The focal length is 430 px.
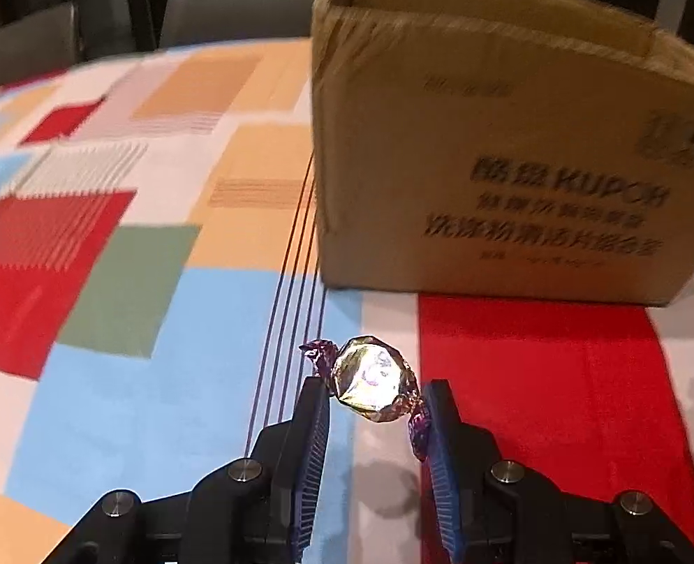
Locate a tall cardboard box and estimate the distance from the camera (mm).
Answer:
[521,172], 168 mm

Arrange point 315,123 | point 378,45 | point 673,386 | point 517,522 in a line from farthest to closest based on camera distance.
point 673,386 → point 315,123 → point 378,45 → point 517,522

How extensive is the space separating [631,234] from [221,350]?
224 mm

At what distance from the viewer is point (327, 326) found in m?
0.230

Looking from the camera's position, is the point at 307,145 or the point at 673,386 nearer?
the point at 673,386

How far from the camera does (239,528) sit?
6.6cm

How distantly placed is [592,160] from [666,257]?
0.307 ft

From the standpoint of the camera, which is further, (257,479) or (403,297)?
(403,297)

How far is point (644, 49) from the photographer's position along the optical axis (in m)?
0.224

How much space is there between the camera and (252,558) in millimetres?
65

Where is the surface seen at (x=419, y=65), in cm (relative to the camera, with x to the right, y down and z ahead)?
(2.5, -7.7, 13.8)

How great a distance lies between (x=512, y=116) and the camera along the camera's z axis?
0.488 feet

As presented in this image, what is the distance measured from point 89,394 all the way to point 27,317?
88 millimetres

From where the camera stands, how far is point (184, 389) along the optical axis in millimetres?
203

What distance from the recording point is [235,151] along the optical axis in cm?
34.3

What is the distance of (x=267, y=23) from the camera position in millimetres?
573

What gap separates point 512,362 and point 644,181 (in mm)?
116

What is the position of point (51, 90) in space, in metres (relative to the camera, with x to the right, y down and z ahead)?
(-0.467, -0.295, 0.503)
